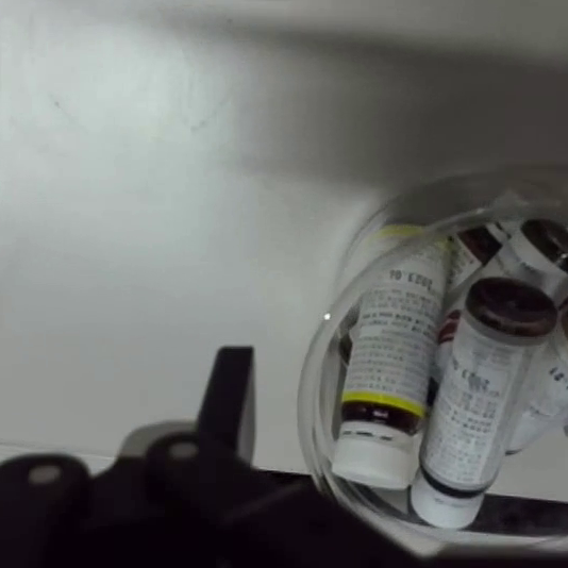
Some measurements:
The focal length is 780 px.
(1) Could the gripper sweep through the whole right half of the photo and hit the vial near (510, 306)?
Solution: yes
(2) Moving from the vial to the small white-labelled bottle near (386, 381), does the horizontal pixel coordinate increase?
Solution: no
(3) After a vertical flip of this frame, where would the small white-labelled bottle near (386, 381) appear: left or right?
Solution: right
